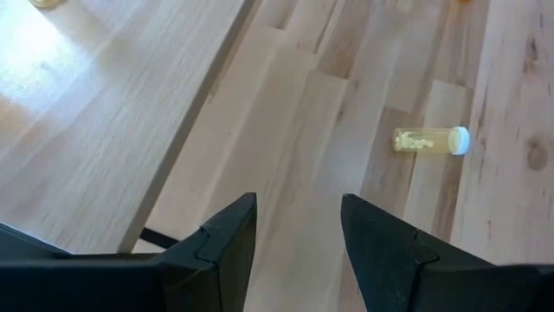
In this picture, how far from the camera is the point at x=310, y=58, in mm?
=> 329
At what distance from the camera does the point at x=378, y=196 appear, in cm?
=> 27.3
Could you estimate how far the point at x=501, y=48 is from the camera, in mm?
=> 319
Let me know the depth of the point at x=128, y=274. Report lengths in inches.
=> 1.3
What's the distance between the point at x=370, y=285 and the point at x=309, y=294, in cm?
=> 18.6
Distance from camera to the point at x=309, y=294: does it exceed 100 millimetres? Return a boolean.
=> True
